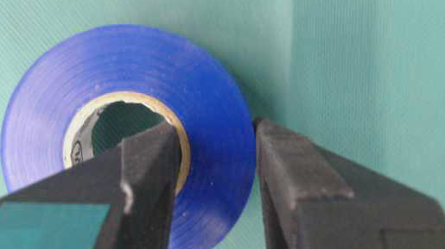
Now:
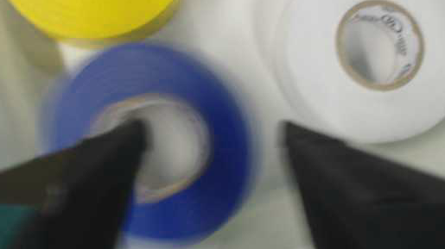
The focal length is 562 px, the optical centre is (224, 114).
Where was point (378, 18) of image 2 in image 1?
out of view
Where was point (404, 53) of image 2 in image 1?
out of view
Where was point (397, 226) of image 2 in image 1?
on the gripper
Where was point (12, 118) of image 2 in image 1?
out of view
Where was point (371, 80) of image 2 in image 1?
out of view
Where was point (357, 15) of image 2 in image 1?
out of view
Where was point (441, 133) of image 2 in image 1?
out of view
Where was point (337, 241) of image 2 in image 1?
on the gripper
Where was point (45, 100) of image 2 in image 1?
out of view
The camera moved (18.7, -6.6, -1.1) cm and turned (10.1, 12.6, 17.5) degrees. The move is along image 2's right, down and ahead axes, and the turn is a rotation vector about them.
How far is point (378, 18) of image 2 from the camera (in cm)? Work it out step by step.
Match in image 1: out of view, so can't triangulate
Depth by eye: about 23.5 cm
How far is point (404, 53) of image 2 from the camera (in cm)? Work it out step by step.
Match in image 1: out of view, so can't triangulate
Depth by eye: about 23.3 cm
